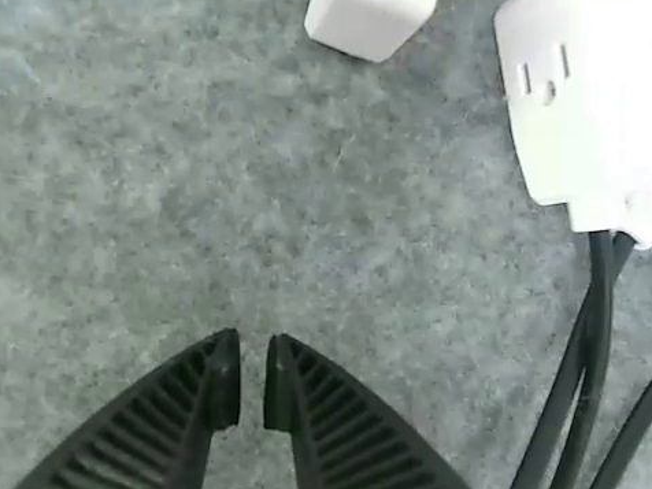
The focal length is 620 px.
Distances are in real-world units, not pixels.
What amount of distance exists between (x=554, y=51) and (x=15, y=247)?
11.9 centimetres

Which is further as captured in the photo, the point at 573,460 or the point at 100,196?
the point at 573,460

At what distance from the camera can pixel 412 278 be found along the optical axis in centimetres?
14.4

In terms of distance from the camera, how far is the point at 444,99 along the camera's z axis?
0.15 metres

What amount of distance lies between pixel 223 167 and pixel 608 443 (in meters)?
0.12

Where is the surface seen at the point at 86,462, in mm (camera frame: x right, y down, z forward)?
(-35, 31, 88)

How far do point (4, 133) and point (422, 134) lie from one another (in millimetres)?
90

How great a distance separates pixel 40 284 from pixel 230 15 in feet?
0.23

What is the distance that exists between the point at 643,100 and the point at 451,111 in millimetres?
39

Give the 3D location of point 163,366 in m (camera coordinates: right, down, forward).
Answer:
(-0.029, 0.022, 0.110)

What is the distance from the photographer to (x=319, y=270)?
137mm

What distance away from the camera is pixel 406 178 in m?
0.14

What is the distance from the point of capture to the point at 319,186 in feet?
0.45

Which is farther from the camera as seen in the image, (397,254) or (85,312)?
(397,254)

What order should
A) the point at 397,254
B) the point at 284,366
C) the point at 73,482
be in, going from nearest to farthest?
the point at 73,482, the point at 284,366, the point at 397,254

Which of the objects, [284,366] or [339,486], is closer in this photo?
[339,486]

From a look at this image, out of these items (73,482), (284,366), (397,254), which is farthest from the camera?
(397,254)

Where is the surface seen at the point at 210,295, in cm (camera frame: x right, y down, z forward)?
(-2.5, 1.1, 13.0)

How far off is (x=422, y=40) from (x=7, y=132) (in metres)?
0.09

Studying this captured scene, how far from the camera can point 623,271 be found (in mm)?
161

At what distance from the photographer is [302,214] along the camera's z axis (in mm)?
136

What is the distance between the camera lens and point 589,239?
150 millimetres

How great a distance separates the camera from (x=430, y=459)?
9.3 cm
